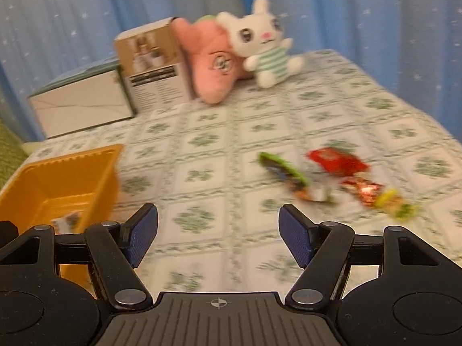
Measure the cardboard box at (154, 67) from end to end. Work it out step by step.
Real span ≈ 19.3 cm
Opposite edges: (141, 26), (167, 107)
Span in the image = √((167 − 141)² + (107 − 26)²) = 85 px
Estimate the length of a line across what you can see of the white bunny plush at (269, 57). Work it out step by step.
Real span ≈ 15.7 cm
Opposite edges: (245, 15), (283, 80)
Span in the image = √((283 − 245)² + (80 − 15)²) = 75 px
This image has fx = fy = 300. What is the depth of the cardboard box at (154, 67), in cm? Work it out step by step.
Distance = focal length × real span / span in the image = 300 × 19.3 / 85 = 68.1 cm
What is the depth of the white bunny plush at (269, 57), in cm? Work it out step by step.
Distance = focal length × real span / span in the image = 300 × 15.7 / 75 = 62.8 cm
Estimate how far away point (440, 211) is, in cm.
24.8
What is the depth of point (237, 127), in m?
0.51
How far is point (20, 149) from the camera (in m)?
1.21
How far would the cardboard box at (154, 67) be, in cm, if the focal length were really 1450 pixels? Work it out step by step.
Distance = focal length × real span / span in the image = 1450 × 19.3 / 85 = 329.2 cm
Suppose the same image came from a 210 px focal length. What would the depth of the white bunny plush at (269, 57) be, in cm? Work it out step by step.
Distance = focal length × real span / span in the image = 210 × 15.7 / 75 = 44.0 cm
